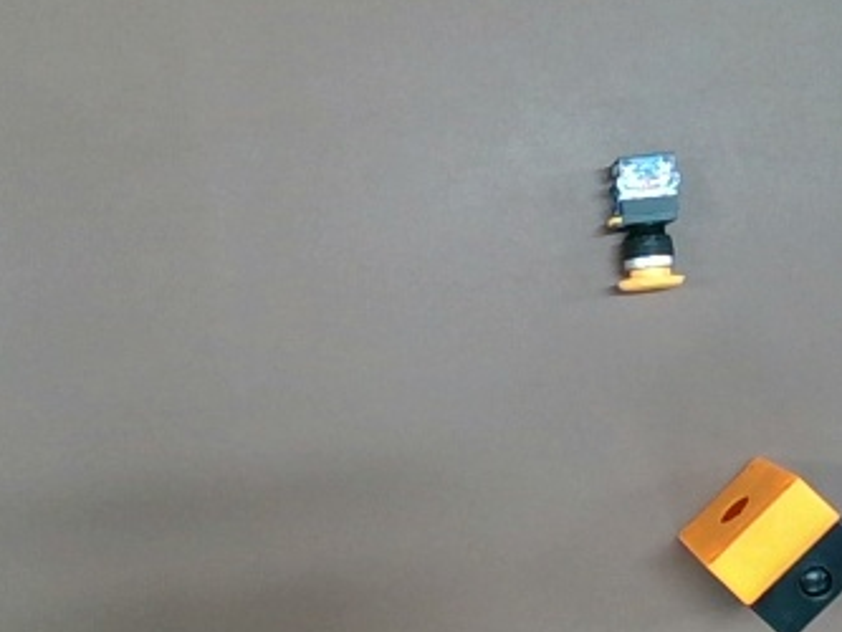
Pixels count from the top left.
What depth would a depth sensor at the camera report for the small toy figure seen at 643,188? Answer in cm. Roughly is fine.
57
